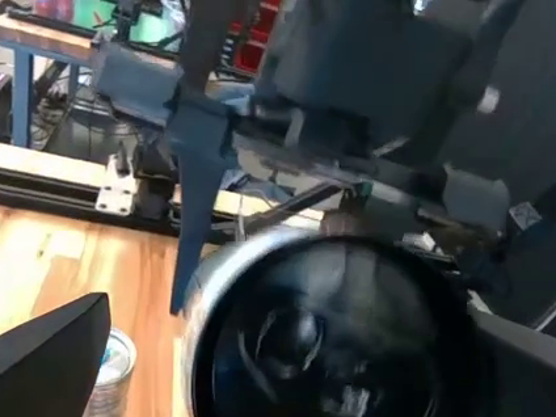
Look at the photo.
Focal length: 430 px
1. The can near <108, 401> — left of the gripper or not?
Yes.
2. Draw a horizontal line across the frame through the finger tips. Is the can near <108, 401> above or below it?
Below.
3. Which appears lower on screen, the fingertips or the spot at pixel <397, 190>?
The fingertips.
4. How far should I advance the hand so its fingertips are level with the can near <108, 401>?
136 mm.
